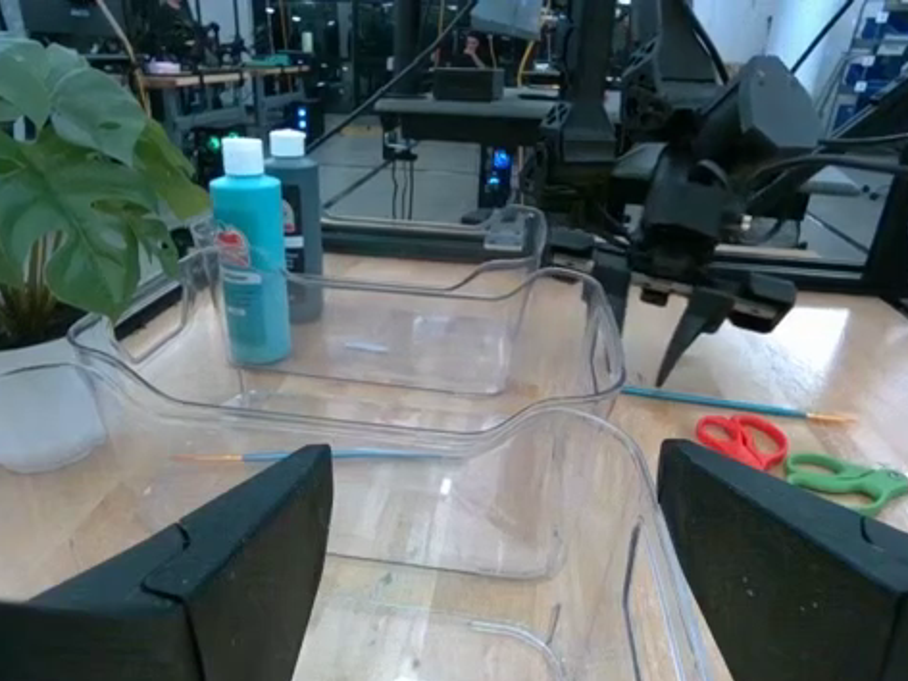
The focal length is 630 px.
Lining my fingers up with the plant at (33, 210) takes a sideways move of 0.179 metres to the left.
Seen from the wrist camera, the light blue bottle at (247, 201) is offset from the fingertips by 0.141 metres to the left.
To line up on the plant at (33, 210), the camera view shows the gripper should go up.
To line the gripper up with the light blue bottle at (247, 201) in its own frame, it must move 0.007 metres up.
